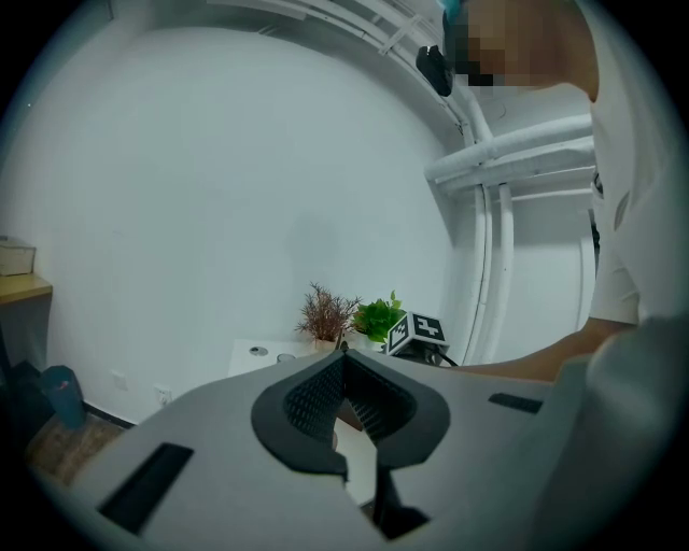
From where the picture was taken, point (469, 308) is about 94.5 centimeters away.
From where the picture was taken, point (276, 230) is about 61.8 centimeters away.
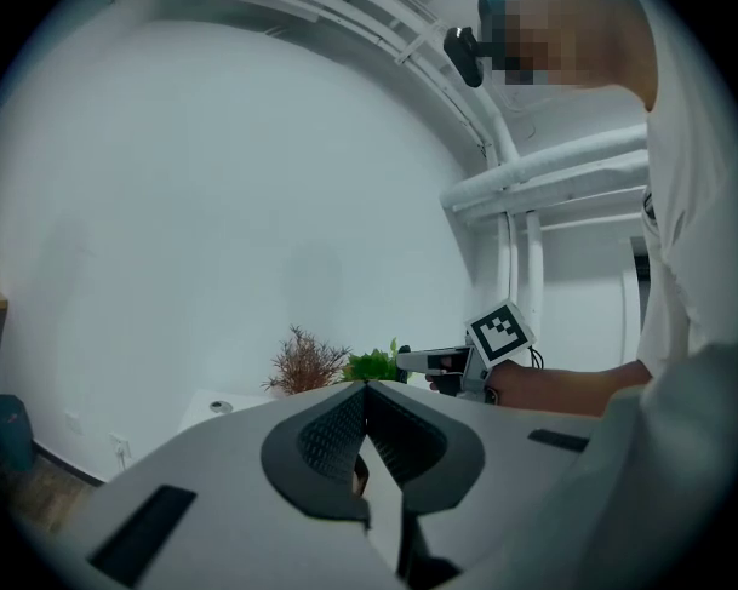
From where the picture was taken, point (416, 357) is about 26.4 centimeters away.
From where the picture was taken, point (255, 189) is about 52.8 centimeters away.
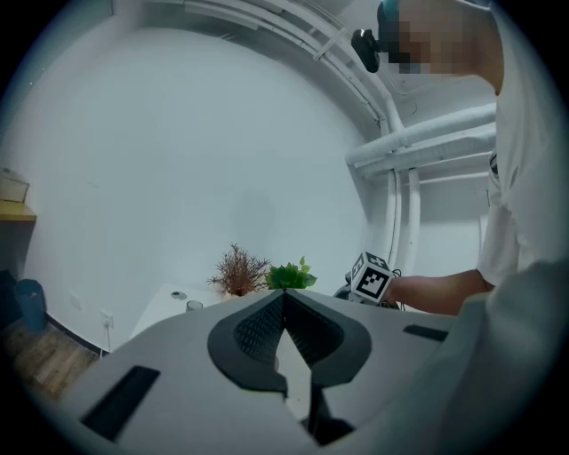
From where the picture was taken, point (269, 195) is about 75.0 centimeters away.
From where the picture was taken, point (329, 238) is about 99.5 centimeters away.
